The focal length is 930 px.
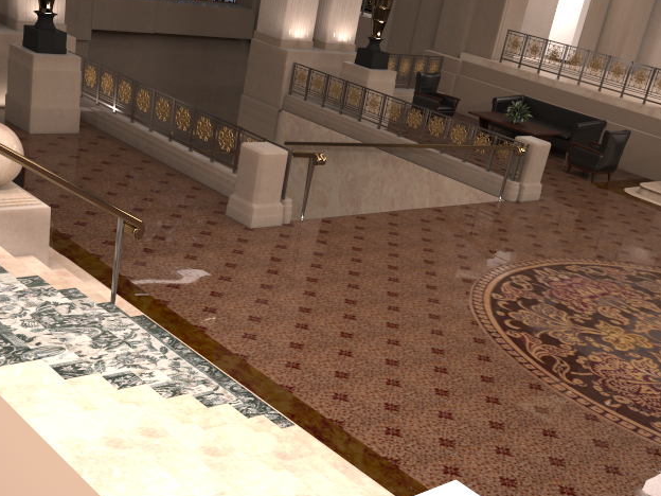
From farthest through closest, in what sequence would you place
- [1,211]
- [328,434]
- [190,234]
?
[190,234] > [1,211] > [328,434]

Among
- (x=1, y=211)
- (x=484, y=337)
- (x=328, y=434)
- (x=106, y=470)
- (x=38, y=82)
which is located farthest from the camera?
(x=38, y=82)

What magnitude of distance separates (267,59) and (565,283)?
8153mm

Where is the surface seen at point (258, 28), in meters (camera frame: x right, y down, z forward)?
(-1.25, -3.75, 16.86)

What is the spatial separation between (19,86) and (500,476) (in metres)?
8.63

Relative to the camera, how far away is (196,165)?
11416mm

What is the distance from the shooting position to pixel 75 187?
250 inches

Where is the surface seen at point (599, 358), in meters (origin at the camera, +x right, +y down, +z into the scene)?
(2.41, 0.99, 8.41)

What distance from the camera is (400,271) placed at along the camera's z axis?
964cm

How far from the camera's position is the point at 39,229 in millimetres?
7008

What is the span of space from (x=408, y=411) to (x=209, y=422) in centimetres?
220

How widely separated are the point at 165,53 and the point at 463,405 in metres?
18.0

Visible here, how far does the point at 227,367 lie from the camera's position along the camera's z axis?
6855mm

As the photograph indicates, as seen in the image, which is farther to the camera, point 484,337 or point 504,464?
point 484,337

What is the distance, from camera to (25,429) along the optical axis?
380 cm

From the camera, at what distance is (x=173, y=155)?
11748 millimetres

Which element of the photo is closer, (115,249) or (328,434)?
(328,434)

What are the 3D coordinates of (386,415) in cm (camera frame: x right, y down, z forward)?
(40, 119, 659)

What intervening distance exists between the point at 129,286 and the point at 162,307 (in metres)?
0.47

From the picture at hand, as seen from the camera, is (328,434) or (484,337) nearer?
(328,434)

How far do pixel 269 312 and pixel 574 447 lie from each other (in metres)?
2.79

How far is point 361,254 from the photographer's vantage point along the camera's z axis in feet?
32.6

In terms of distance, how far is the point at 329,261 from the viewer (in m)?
9.55
